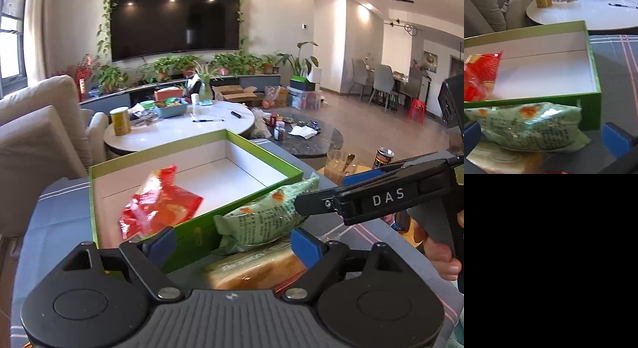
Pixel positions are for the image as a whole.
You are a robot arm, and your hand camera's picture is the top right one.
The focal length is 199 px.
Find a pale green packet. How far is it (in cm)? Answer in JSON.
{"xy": [531, 128], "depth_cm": 18.0}
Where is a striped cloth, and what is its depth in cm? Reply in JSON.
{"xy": [633, 85], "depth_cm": 29.4}
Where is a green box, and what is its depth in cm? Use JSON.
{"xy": [592, 111], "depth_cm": 22.5}
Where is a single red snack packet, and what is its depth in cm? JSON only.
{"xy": [475, 77], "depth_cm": 27.0}
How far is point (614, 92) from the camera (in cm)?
29.3
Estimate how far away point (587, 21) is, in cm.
75.2
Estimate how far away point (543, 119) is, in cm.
17.7
